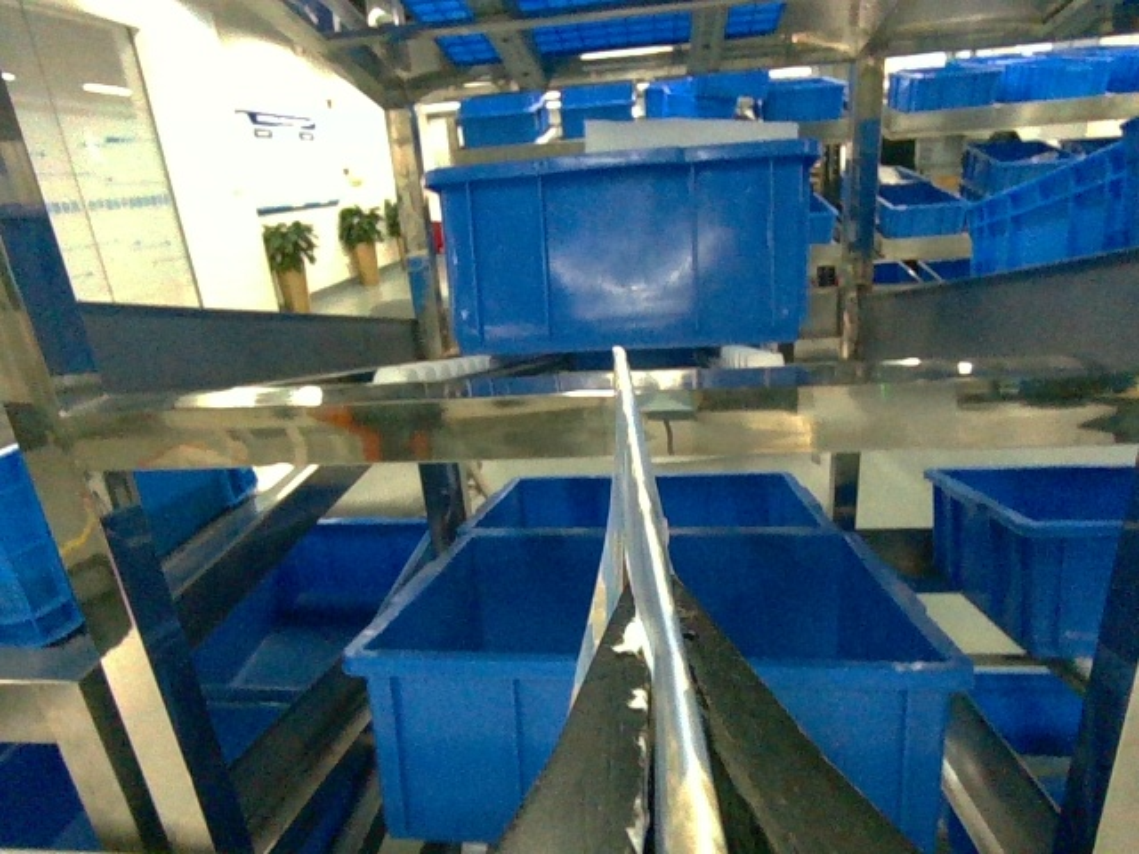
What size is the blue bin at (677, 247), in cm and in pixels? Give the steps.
True size: about 32.5 cm
Edge pixels: (447, 262), (806, 239)
Size in the image = sqrt((806 - 447)^2 + (262 - 239)^2) = 360 px
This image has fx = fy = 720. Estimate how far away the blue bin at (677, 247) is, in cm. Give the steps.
Depth = focal length * true size / size in the image = 720 * 32.5 / 360 = 65.0 cm
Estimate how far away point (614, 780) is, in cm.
6.4
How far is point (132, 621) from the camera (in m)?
0.465
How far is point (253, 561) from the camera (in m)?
0.716
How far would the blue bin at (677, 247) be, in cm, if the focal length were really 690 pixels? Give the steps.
Depth = focal length * true size / size in the image = 690 * 32.5 / 360 = 62.3 cm
